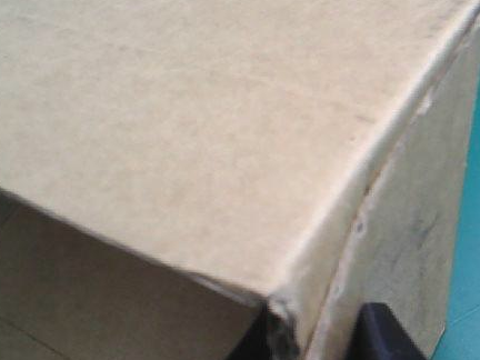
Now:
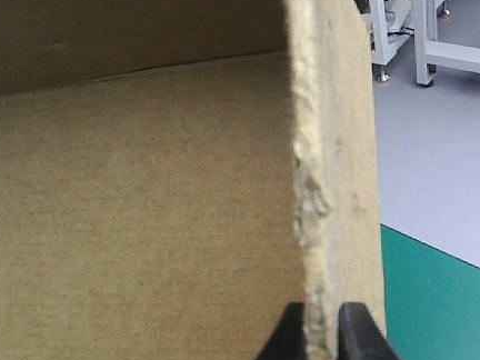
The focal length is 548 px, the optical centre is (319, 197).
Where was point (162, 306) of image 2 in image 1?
out of view
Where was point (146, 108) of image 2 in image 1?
out of view
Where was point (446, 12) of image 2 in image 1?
out of view
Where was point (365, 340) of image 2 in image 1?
on the gripper
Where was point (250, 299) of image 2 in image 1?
out of view
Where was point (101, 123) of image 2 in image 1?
out of view
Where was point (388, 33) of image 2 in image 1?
out of view
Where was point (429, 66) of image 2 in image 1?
out of view
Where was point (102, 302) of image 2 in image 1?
out of view
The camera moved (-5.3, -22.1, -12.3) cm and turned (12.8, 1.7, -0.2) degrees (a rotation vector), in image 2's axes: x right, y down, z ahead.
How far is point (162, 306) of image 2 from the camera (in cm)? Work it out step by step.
Match in image 1: out of view, so can't triangulate
Estimated depth ≈ 21.2 cm
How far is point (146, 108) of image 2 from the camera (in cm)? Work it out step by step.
Match in image 1: out of view, so can't triangulate
Estimated depth ≈ 21.8 cm
